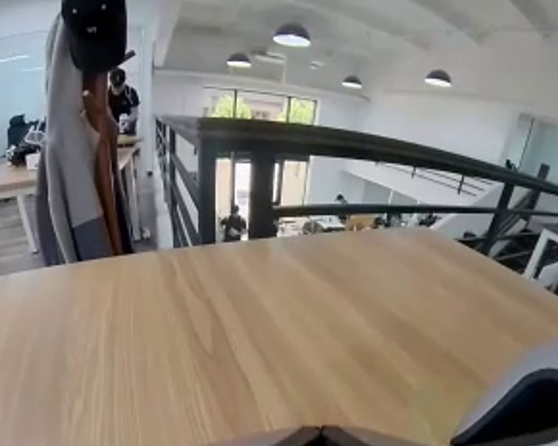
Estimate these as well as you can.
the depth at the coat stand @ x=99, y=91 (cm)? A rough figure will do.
The coat stand @ x=99, y=91 is at a depth of 71 cm.

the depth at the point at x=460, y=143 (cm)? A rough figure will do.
The point at x=460, y=143 is at a depth of 517 cm.

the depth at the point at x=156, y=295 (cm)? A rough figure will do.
The point at x=156, y=295 is at a depth of 44 cm.

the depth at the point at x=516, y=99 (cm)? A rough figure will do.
The point at x=516, y=99 is at a depth of 425 cm.

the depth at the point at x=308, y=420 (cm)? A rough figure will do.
The point at x=308, y=420 is at a depth of 25 cm.

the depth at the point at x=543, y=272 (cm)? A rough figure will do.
The point at x=543, y=272 is at a depth of 215 cm.

